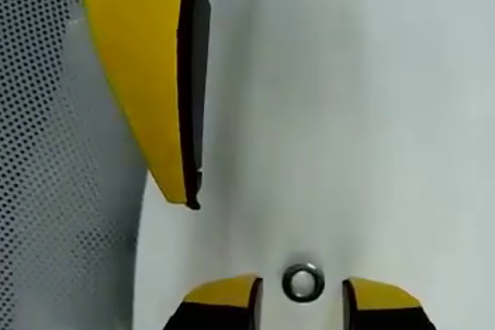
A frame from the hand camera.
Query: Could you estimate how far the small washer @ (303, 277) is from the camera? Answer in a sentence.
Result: From the lens, the small washer @ (303, 277) is about 0.126 meters away.
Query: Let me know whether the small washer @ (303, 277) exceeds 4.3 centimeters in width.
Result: No
